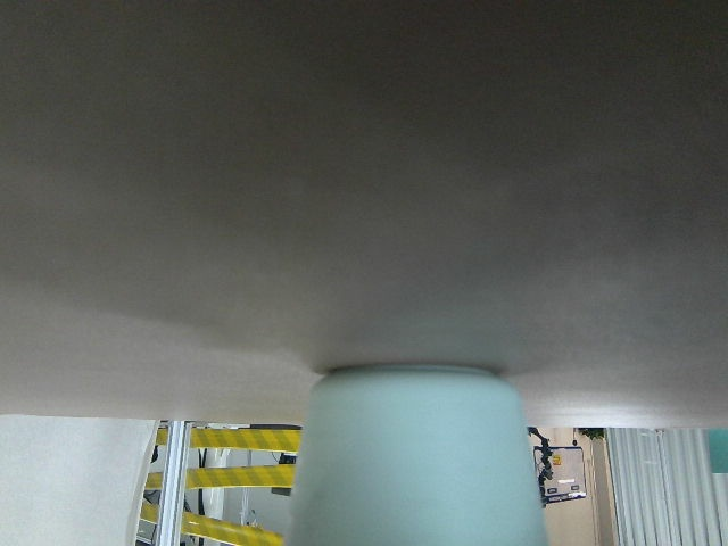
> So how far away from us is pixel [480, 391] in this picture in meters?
0.12 m
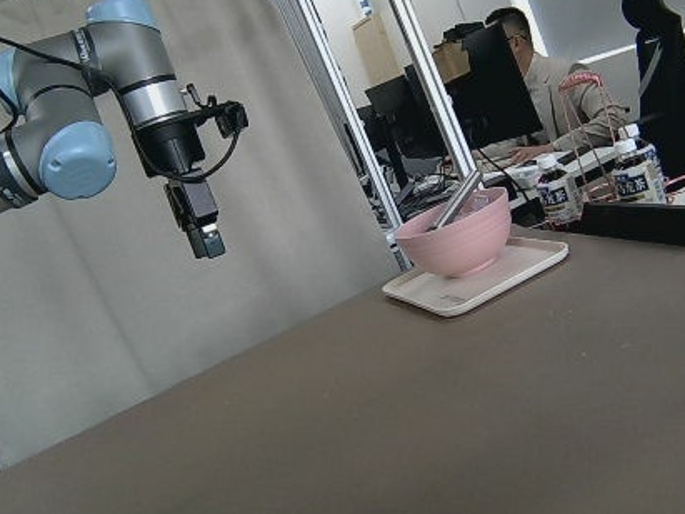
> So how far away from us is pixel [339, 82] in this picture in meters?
2.01 m
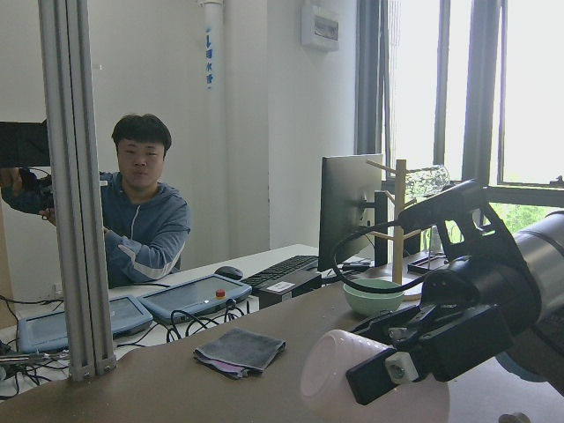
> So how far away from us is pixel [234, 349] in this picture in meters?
0.74 m
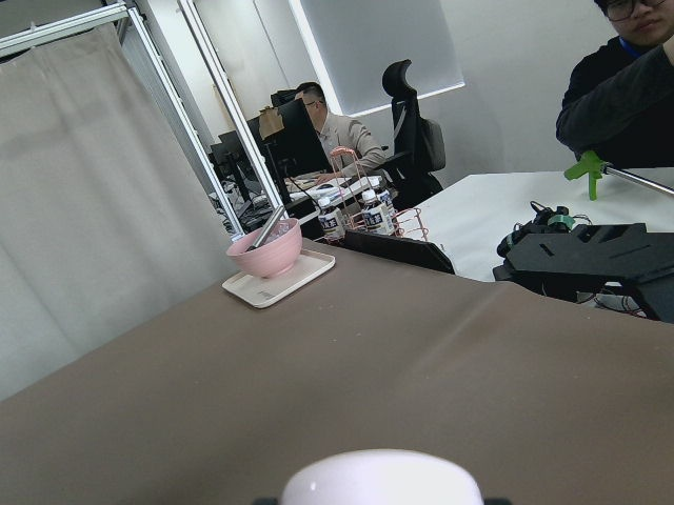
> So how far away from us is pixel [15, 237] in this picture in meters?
1.67 m
